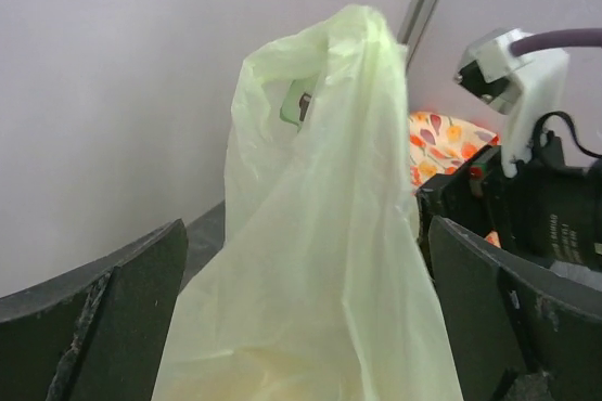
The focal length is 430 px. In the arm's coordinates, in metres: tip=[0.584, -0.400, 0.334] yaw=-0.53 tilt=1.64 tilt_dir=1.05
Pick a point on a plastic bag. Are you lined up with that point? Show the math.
Plastic bag: pixel (309, 332)
Spot straight below the gripper: (270, 364)
Offset right in the image ≈ 0.017 m
Offset up in the image ≈ 0.005 m
Image right, in the arm's axes = (cos(yaw), sin(yaw)) = (cos(-0.53), sin(-0.53)) = (0.863, -0.506)
Image up, in the arm's axes = (-sin(yaw), cos(yaw)) = (0.506, 0.863)
Move = offset right * image right + offset up * image up = 0.017 * (0.863, -0.506) + 0.005 * (0.506, 0.863) = (0.017, -0.004) m
New position = tip + move = (0.584, -0.400) + (0.017, -0.004) = (0.601, -0.404) m
Length of the move = sqrt(0.017^2 + (-0.004)^2) = 0.017 m
Lined up (within 0.02 m)? 0.017 < 0.02, so yes
